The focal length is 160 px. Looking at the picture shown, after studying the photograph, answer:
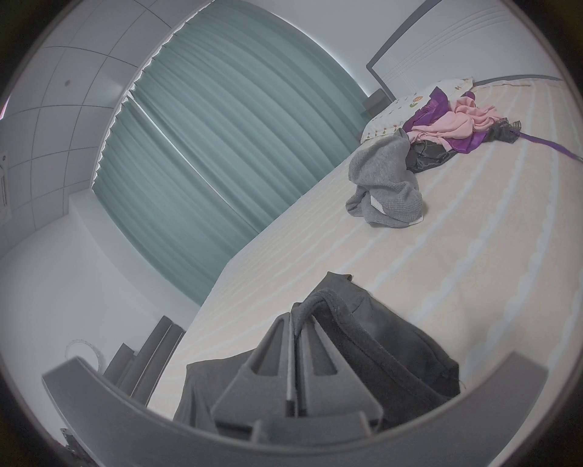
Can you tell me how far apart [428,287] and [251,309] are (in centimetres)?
40.1

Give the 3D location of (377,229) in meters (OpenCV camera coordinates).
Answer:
(0.168, -0.009, 0.282)

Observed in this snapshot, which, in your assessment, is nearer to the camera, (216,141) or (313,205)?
(313,205)

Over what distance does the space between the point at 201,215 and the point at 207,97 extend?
121.1 centimetres

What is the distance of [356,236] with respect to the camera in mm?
317

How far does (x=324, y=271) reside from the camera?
30.9 centimetres

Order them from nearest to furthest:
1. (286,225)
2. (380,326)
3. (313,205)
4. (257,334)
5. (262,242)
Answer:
(380,326) < (257,334) < (313,205) < (286,225) < (262,242)

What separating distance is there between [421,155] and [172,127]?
1.992m

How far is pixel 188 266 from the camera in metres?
1.864

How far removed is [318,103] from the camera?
3.793ft

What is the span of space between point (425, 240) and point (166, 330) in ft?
8.553

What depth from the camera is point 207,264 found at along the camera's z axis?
184.4 cm

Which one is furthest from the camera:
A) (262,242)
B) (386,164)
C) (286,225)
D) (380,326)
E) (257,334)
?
(262,242)

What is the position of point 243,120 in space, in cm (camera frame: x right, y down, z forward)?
(-43.5, -102.1, 120.4)

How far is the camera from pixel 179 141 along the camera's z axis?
1246mm

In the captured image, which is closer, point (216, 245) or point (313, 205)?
point (313, 205)

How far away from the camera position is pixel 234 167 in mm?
1380

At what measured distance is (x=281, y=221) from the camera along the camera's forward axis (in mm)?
1023

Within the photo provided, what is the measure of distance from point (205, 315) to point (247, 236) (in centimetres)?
106.1

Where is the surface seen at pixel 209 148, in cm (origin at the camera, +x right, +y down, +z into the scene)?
(-78.6, -82.2, 129.5)

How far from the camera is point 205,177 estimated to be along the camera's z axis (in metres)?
1.412

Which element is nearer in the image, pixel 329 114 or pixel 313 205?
pixel 313 205

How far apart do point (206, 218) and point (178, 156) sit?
72.7 cm
